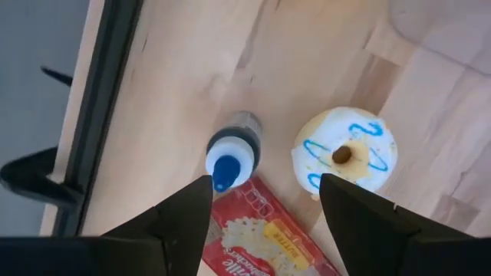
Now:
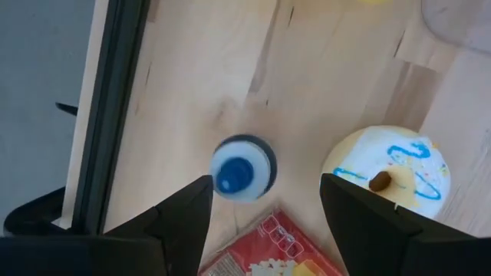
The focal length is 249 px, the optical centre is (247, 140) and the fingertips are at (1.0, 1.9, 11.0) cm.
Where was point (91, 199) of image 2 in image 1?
[84, 158]
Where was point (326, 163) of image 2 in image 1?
[298, 136]
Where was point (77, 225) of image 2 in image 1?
[68, 181]
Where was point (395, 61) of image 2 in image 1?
[363, 53]
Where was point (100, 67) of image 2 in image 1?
[99, 35]
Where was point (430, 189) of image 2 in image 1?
[379, 162]
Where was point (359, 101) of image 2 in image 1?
[330, 85]
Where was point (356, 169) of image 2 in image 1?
[322, 142]
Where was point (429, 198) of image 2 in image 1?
[378, 170]
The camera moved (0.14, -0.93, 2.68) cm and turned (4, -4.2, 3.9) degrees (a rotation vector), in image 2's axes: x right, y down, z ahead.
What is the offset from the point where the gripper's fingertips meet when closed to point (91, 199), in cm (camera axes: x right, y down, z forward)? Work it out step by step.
In image 1: (84, 158)
Lens distortion: small
Without the rotation = (84, 158) rotated by (-4, 4.2, -3.9) degrees = (110, 185)
Parallax in x = 110 − 91 = 19 px
Pixels from centre = 110 − 247 = -137 px
Depth = (focal length × move right − pixels from centre × move ahead) ÷ parallax = (249 × 0.14 − (-137) × 2.68) ÷ 19 = (34.86 − (-367.16)) ÷ 19 = 402.02 ÷ 19 = 21.2 cm
Right of the camera = (x − centre x) × depth ÷ focal length = (91 − 247) × 21.2 ÷ 249 = -13.3 cm
Down from the camera = (y − centre y) × depth ÷ focal length = (199 − 140) × 21.2 ÷ 249 = 5.0 cm
From the fingertips = (right, down, depth) − fingertips = (-13.3, 5.0, 21.2) − (1.0, 1.9, 11.0) = (-14.3, 3.1, 10.2) cm
Between the fingers? no
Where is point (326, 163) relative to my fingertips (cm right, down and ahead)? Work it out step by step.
In image 1: (298, 136)
Lens distortion: small
Without the rotation = (298, 136) rotated by (-4, 4.2, -3.9) degrees = (318, 149)
Parallax in y = 149 − 163 = -14 px
Pixels from centre = 149 − 140 = 9 px
Depth = (focal length × move down − pixels from centre × move ahead) ÷ parallax = (249 × (-0.93) − 9 × 2.68) ÷ (-14) = (-231.57 − 24.12) ÷ (-14) = -255.69 ÷ (-14) = 18.3 cm
Right of the camera = (x − centre x) × depth ÷ focal length = (326 − 247) × 18.3 ÷ 249 = 5.8 cm
Down from the camera = (y − centre y) × depth ÷ focal length = (163 − 140) × 18.3 ÷ 249 = 1.7 cm
From the fingertips = (right, down, depth) − fingertips = (5.8, 1.7, 18.3) − (1.0, 1.9, 11.0) = (4.8, -0.2, 7.3) cm
Between the fingers? no
